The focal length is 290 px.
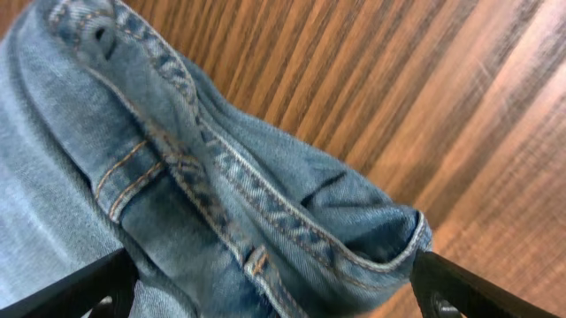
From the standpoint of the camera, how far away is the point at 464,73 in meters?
0.098

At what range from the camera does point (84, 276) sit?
0.232 feet

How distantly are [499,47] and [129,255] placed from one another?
0.452 ft

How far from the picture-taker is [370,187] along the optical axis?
0.110 metres

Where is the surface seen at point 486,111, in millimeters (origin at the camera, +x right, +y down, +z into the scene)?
(72, -16, 99)

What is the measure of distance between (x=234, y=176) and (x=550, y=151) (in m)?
0.110

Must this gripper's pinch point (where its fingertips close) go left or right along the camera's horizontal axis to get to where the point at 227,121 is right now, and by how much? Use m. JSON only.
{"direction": "left", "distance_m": 0.021}

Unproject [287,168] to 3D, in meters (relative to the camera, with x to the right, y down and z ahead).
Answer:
(0.003, 0.004, 0.112)

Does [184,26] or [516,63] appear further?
[184,26]

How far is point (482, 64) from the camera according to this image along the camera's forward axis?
9.6 centimetres

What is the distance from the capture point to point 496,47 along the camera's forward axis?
94 mm

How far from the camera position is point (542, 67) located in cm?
9.3

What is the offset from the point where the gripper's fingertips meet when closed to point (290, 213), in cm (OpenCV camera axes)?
(0.4, -1.5, 0.8)

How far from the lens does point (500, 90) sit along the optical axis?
0.318 ft

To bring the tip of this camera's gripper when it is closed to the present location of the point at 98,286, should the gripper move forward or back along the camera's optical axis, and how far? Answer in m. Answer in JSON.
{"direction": "back", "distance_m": 0.020}

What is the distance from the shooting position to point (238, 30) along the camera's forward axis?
4.39 inches

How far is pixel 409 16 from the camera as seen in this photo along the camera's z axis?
97 mm

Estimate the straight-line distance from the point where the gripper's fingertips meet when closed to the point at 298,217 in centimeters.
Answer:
1.7

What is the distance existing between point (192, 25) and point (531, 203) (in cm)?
14.5

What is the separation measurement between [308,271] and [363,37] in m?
0.086

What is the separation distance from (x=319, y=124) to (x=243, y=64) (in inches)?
1.51

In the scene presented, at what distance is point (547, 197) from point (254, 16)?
0.126 metres

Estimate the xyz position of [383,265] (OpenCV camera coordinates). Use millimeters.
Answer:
(37, 38, 101)
